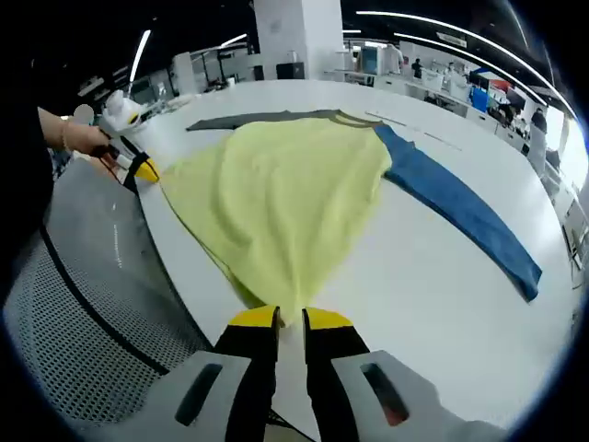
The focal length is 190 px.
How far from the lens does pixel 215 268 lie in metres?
0.174

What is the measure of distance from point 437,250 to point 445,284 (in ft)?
0.128

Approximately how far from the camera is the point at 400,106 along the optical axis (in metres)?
0.541

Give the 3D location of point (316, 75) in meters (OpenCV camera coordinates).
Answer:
(0.385, -2.185, 2.307)

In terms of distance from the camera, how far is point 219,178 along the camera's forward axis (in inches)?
10.49

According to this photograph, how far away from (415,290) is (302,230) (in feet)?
0.393

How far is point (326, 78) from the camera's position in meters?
2.438

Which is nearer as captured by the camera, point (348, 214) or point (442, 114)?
point (348, 214)

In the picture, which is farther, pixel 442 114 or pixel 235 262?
pixel 442 114

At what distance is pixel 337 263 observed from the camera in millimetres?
162

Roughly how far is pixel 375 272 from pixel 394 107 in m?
0.649

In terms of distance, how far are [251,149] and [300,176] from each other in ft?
0.430

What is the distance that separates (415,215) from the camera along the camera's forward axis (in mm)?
191

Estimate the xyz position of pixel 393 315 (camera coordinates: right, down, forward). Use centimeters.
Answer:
(7.9, 7.2, 12.3)

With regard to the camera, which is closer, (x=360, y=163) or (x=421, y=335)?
(x=421, y=335)

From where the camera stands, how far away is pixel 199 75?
4.436 meters

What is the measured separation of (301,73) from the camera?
220.4cm
